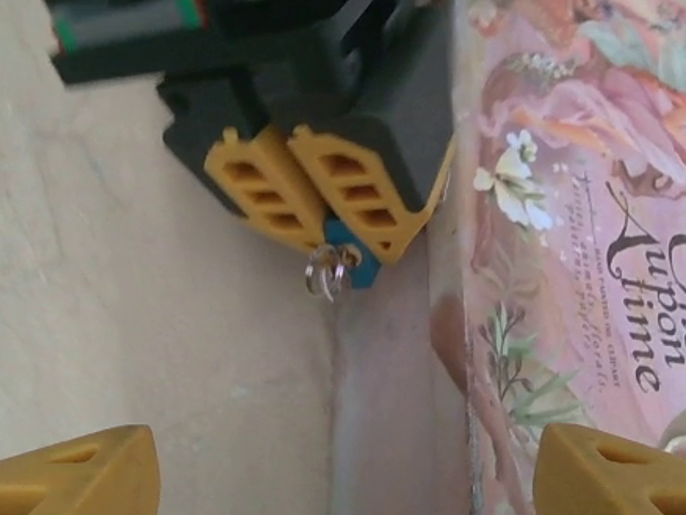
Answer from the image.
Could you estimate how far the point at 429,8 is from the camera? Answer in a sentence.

In camera coordinates, the point at 429,8 has a depth of 159 mm.

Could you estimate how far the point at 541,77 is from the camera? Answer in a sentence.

In camera coordinates, the point at 541,77 has a depth of 218 mm.

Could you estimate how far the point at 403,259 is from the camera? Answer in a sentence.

In camera coordinates, the point at 403,259 has a depth of 210 mm.

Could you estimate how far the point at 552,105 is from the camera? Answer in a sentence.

In camera coordinates, the point at 552,105 has a depth of 217 mm.

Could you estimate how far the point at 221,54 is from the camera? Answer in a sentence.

In camera coordinates, the point at 221,54 has a depth of 120 mm.

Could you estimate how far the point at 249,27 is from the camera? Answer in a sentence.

In camera coordinates, the point at 249,27 has a depth of 118 mm.

